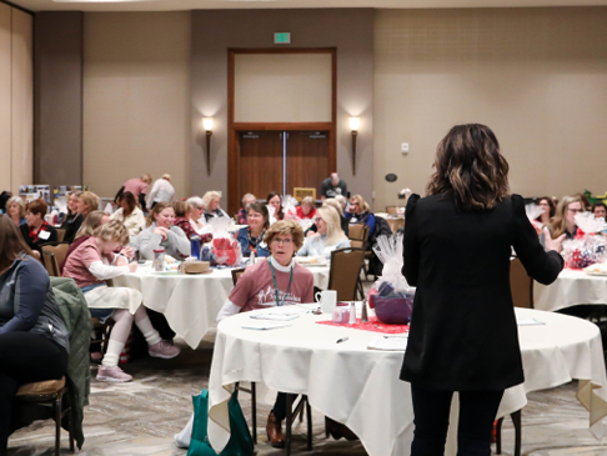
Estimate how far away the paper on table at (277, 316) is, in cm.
387.5
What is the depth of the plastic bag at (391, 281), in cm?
367.6
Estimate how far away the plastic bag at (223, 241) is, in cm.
655.5
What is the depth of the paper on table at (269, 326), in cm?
361.5
